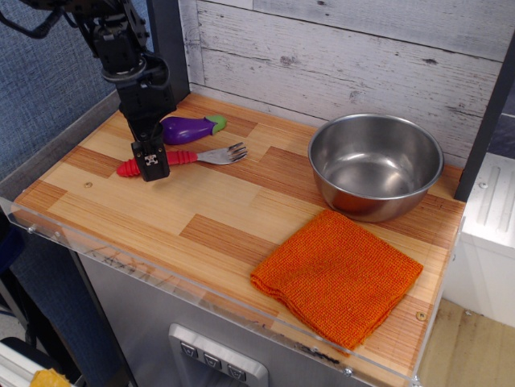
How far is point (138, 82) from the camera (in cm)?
42.7
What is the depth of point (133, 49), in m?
0.411
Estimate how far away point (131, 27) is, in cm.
39.1
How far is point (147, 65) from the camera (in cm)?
42.9
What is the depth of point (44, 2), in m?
0.329
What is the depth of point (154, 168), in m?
0.477
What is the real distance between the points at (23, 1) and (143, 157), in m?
0.167
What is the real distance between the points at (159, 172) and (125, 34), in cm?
13.8
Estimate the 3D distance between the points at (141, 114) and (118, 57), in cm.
5.9
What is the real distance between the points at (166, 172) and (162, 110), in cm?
6.2
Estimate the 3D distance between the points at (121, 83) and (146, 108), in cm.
3.8
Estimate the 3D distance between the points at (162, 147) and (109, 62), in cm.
8.6
